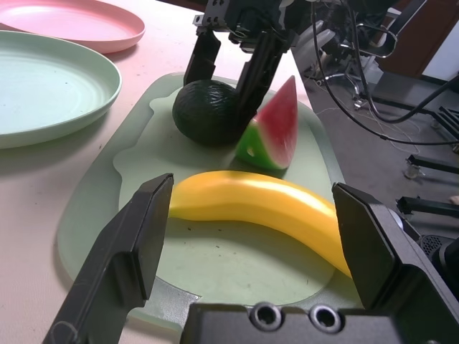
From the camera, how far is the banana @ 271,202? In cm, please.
Roughly 19.0 centimetres
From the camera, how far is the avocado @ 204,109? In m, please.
Roughly 0.236 metres
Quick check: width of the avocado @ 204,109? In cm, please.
Roughly 5.8 centimetres
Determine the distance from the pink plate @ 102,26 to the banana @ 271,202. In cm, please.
Roughly 41.1 centimetres
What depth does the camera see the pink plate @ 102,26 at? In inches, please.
Roughly 17.0 inches
